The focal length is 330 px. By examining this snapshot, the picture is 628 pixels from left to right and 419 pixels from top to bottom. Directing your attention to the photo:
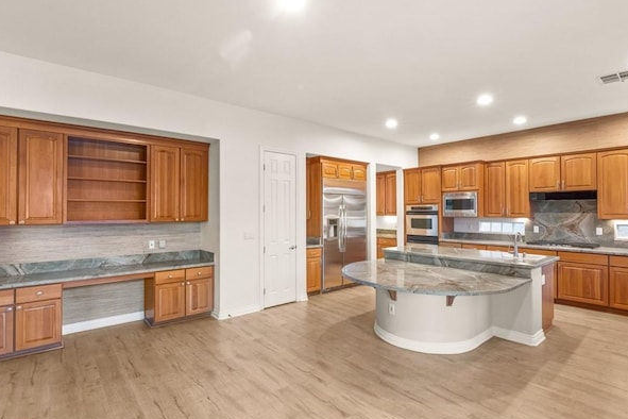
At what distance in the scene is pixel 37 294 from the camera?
131 inches

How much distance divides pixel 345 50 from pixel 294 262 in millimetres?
3236

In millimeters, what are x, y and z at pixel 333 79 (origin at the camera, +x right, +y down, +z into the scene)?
(211, -1443, 3733)

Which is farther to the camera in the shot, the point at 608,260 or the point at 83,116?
the point at 608,260

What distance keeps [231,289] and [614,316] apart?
17.1 feet

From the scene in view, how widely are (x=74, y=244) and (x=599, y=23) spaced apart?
221 inches

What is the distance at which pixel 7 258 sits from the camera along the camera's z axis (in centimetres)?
359

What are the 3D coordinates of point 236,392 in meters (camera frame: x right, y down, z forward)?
(-0.62, 1.47, 2.63)

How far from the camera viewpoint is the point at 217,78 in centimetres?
370

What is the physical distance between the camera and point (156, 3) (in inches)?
94.7

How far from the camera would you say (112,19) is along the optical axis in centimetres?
259

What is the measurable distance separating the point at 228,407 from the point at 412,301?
1967 millimetres

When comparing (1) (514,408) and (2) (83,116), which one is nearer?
(1) (514,408)

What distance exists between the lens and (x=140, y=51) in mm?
3094

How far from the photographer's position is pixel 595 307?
4.75 metres

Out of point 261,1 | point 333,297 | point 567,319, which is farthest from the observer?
point 333,297

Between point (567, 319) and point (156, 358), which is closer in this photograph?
point (156, 358)

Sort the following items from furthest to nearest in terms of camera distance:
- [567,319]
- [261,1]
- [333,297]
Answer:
[333,297], [567,319], [261,1]

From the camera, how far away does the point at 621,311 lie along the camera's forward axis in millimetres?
4561

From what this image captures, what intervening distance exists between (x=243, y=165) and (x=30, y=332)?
2.95 m

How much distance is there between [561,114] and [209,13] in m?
5.17

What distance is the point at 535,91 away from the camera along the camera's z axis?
412 centimetres

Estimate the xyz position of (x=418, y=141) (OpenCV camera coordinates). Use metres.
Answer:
(2.18, -1.41, 7.02)
